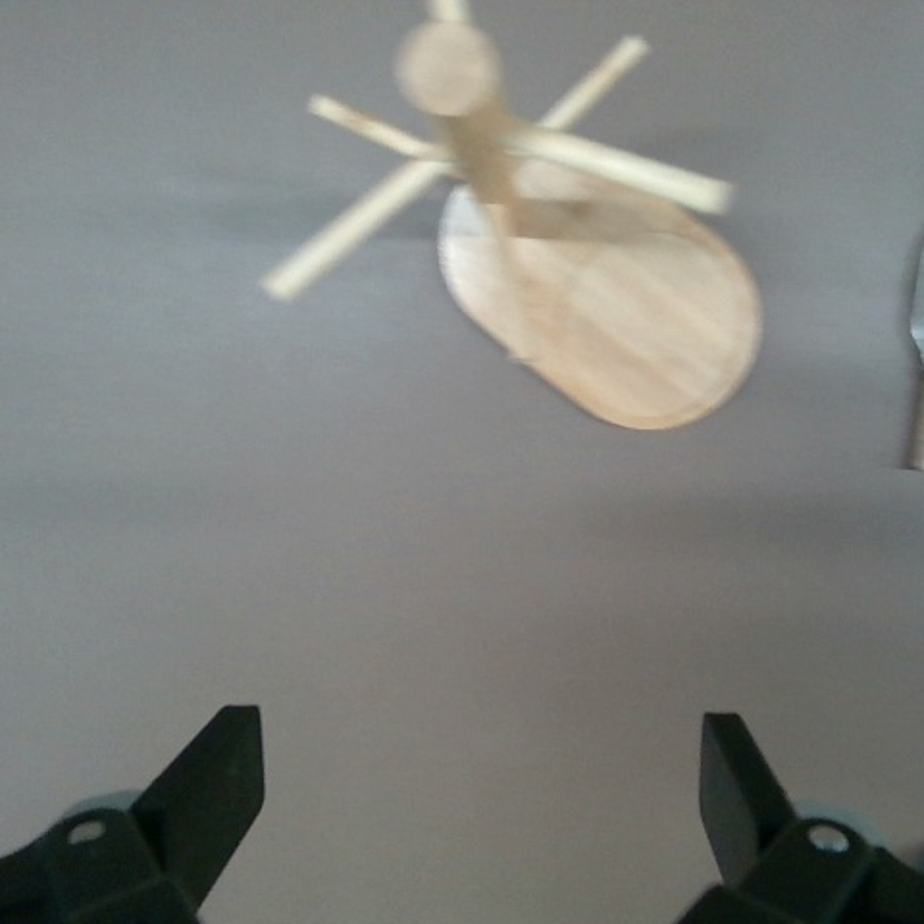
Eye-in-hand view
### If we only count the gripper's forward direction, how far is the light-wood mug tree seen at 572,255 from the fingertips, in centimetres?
33.3 centimetres

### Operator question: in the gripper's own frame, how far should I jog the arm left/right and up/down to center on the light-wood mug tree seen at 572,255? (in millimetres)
Right by 37 millimetres, then up by 172 millimetres

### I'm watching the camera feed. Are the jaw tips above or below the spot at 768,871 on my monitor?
Above

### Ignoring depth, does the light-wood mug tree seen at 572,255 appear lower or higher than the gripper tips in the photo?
Higher

